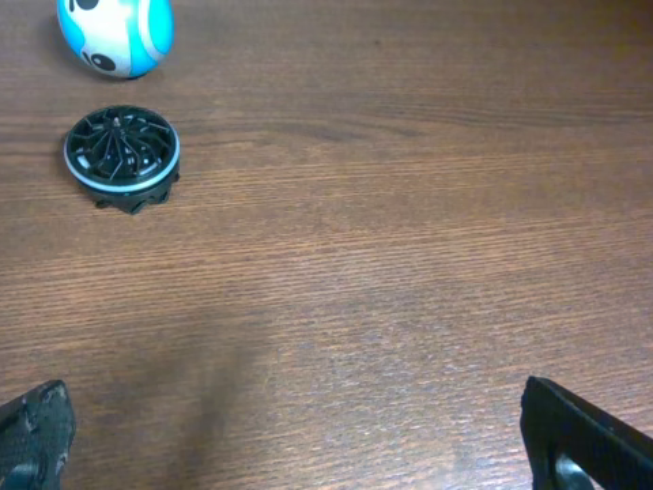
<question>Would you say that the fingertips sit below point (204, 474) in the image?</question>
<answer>no</answer>
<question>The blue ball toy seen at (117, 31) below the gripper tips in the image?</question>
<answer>no</answer>
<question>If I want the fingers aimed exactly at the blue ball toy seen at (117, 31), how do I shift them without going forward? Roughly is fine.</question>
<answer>left by 3 inches, up by 3 inches</answer>
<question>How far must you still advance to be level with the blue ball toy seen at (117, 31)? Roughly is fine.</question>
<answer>7 inches</answer>
